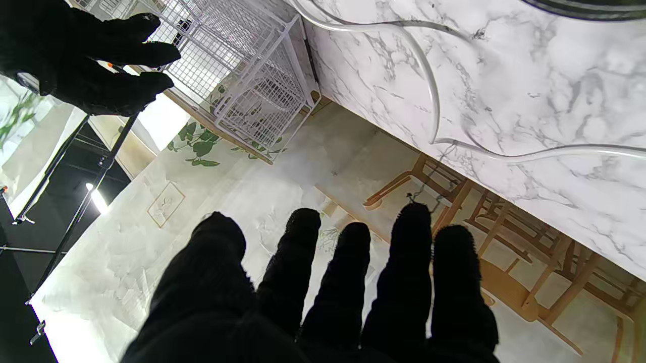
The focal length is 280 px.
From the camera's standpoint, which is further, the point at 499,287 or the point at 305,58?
the point at 499,287

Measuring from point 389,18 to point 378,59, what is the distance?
6.9cm

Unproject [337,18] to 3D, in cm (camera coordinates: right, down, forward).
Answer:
(2.3, -19.1, 30.1)

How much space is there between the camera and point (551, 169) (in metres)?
0.276

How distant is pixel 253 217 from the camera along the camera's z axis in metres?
0.781

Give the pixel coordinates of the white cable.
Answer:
(434, 101)

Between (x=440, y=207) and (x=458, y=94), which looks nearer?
(x=458, y=94)

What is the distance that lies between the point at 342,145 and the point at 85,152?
3713 millimetres

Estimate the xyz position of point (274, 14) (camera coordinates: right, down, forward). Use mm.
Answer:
(-53, -223, 344)

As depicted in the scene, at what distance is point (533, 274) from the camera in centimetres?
58.5

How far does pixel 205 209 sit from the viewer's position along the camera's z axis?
0.842m

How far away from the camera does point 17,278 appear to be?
2.667 metres

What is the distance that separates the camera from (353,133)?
0.811m

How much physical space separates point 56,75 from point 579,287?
88.5cm

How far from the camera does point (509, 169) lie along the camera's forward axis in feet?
1.084

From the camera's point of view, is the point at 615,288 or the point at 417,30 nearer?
the point at 417,30

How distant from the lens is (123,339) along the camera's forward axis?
0.783m

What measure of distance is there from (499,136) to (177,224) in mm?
860
